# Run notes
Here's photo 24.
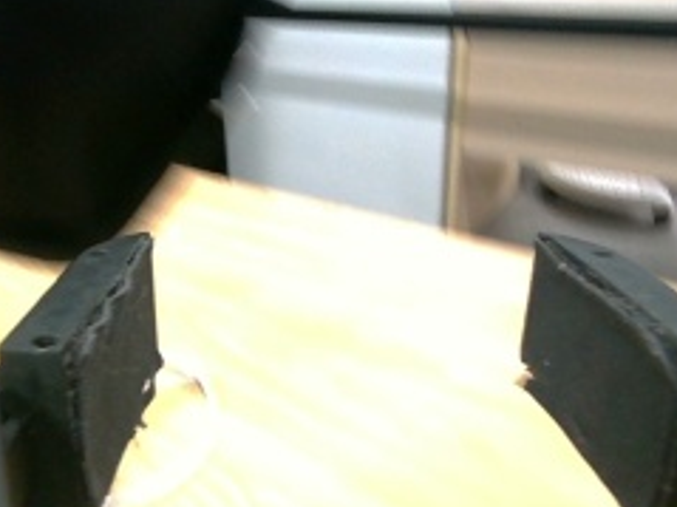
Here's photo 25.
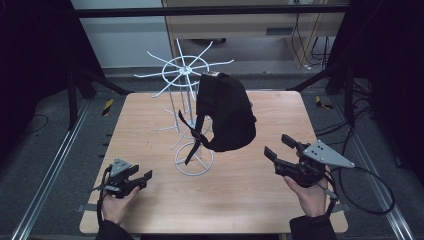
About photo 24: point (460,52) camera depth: 4.6 ft
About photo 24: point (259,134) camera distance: 5.6 ft
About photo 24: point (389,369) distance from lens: 1.4 ft
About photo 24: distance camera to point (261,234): 2.0 ft
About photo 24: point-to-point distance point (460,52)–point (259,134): 1.9 ft
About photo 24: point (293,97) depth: 5.3 ft
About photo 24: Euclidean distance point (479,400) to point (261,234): 1.0 ft
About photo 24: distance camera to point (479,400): 1.3 ft
